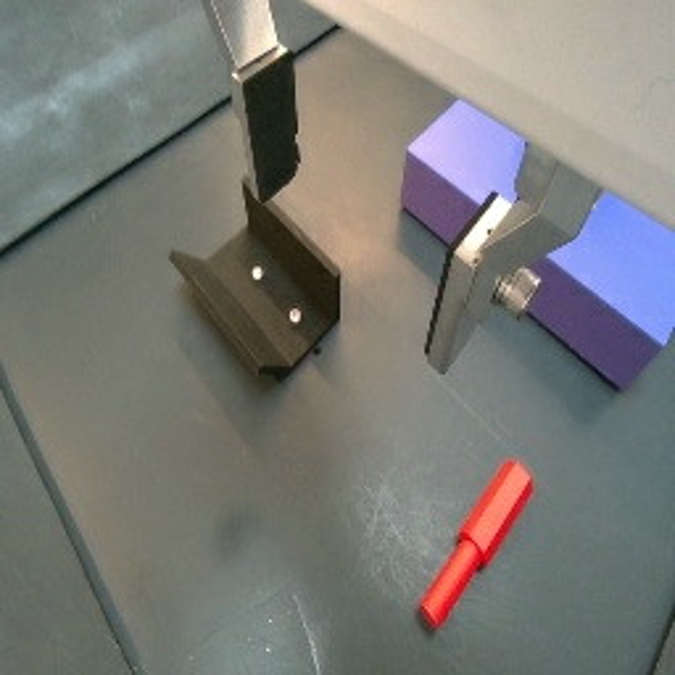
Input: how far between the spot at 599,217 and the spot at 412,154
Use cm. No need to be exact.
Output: 16 cm
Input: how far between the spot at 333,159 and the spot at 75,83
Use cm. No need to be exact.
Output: 27 cm
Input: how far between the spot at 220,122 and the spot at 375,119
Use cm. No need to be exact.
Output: 18 cm
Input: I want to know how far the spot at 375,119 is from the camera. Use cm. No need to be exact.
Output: 48 cm
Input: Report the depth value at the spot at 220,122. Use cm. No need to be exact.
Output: 48 cm
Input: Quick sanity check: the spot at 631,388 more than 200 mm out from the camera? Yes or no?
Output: Yes
